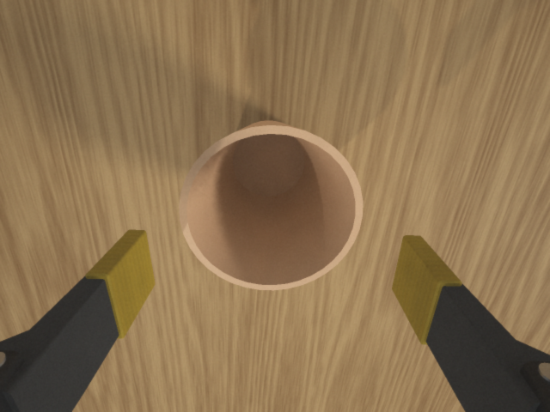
**Question:** Any idea how far the spot at pixel (432, 184) is from the spot at pixel (465, 127) (m)?
**Answer:** 0.040 meters

**Question:** how far is it the spot at pixel (363, 48) to the cup @ (271, 207)
Measure in m.
**Answer:** 0.105 meters

**Question:** The cup @ (271, 207) or the spot at pixel (270, 125): which one is farther away from the camera?
**Answer:** the cup @ (271, 207)

**Question:** Estimate the camera's range to the spot at pixel (432, 184). Measure in m.
**Answer:** 0.205 meters

